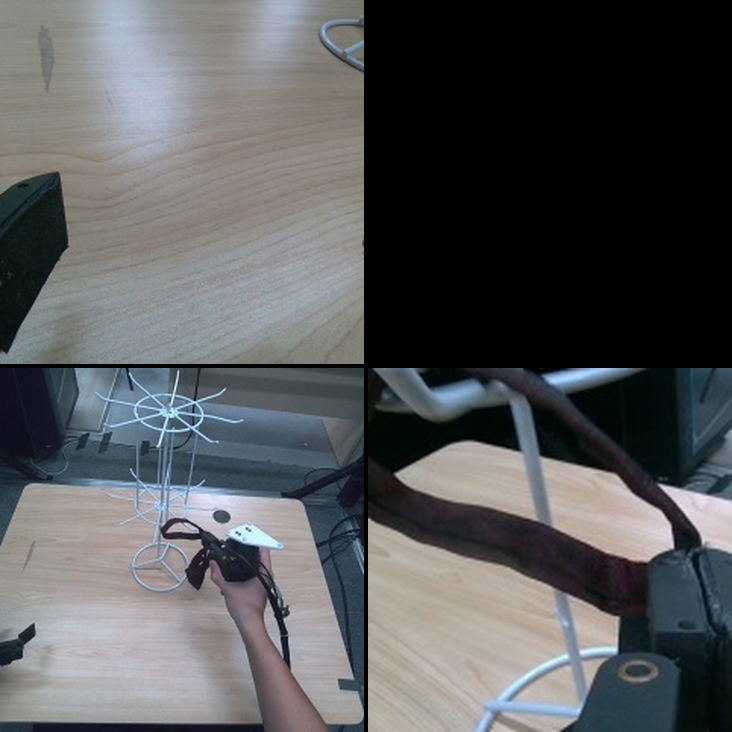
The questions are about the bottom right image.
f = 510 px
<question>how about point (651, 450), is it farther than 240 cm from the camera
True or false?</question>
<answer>False.</answer>
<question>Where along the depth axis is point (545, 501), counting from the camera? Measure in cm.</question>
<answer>18.6</answer>
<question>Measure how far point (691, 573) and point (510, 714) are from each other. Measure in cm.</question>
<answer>21.7</answer>
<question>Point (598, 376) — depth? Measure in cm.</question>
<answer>12.0</answer>
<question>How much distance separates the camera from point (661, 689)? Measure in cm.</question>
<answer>6.4</answer>
